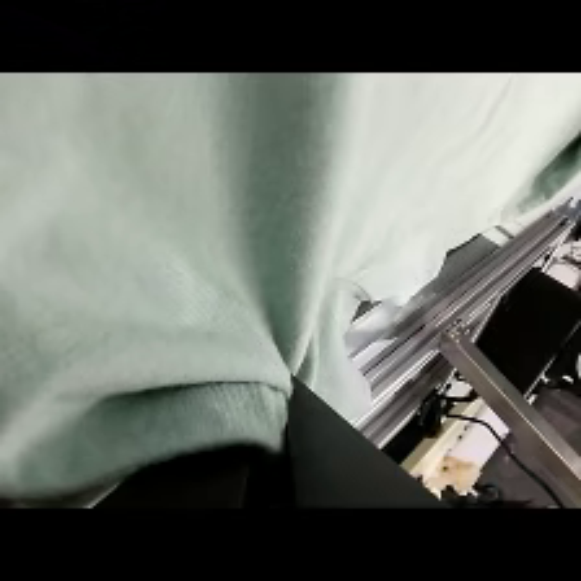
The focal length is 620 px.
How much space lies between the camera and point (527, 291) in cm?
64.0

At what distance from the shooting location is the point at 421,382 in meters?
0.64

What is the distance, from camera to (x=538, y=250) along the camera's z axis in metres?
0.67

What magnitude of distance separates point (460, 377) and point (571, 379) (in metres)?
0.12

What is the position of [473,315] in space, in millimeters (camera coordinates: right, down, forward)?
(185, 13, 570)

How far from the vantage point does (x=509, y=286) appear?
618mm

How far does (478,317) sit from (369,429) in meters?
0.15

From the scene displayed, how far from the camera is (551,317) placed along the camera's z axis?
624mm

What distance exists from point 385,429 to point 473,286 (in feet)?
0.53

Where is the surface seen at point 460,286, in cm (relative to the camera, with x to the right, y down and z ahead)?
(16.9, -1.3, 55.5)

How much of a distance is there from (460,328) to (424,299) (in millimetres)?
57

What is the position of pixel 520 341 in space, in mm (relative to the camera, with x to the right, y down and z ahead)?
(255, 41, 638)

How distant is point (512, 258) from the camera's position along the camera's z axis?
631 millimetres

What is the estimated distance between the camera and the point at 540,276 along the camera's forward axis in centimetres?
65.4

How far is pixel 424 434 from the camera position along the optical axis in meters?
0.74

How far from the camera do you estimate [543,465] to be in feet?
1.48

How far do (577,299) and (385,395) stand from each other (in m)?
0.29

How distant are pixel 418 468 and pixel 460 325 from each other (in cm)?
33.5
